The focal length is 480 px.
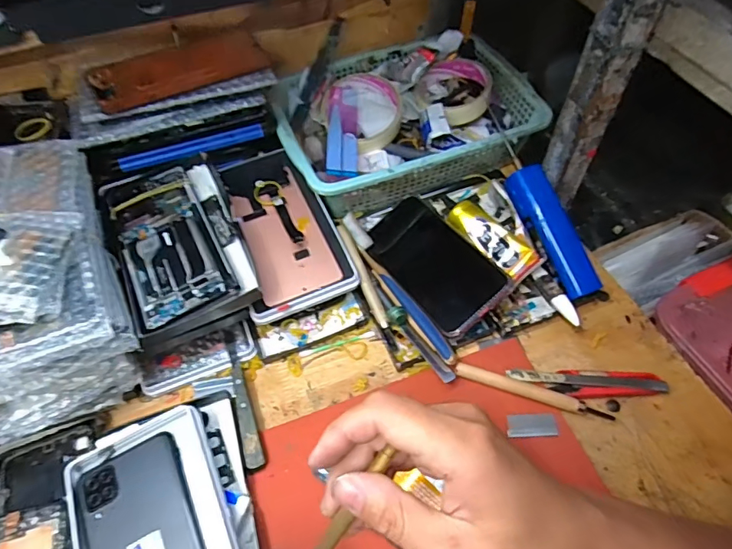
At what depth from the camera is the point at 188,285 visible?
384 mm

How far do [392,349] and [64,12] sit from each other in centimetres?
36.0

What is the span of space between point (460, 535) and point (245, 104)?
0.397 m

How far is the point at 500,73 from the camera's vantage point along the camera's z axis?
0.542m

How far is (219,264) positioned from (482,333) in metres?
0.240

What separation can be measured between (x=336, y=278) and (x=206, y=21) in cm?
28.2

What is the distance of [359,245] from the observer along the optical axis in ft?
1.551

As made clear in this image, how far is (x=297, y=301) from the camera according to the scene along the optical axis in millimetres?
417

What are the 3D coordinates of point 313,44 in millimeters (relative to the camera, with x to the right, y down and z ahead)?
(-57, -248, 517)

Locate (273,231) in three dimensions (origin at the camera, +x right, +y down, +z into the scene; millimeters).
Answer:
(-87, -40, 451)

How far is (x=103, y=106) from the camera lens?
41.0cm

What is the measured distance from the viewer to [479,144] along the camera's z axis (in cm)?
47.6

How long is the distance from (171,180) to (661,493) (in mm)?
489

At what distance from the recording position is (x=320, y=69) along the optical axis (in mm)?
520

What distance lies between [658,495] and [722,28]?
12.74 inches

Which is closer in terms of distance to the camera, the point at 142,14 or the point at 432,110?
the point at 142,14

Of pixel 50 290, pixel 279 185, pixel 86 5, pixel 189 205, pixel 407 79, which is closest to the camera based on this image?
pixel 50 290

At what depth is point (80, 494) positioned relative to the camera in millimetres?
349

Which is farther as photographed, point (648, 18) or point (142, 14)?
point (142, 14)

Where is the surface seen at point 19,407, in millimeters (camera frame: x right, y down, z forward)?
(-243, 93, 336)

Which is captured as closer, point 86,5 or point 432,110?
point 86,5

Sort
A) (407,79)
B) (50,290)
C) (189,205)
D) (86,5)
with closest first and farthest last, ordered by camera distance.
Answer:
(50,290) → (86,5) → (189,205) → (407,79)

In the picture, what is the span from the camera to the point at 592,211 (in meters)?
0.738
